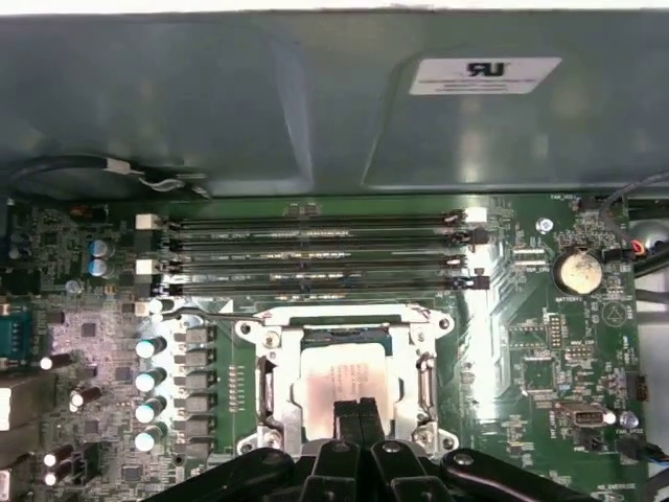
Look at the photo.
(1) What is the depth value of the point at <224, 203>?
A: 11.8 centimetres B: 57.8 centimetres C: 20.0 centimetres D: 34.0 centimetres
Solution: C
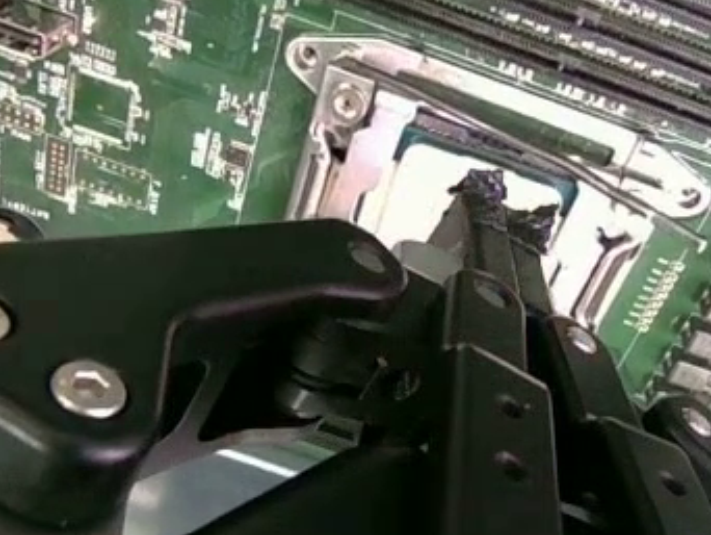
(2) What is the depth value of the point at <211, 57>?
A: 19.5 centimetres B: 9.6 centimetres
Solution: A
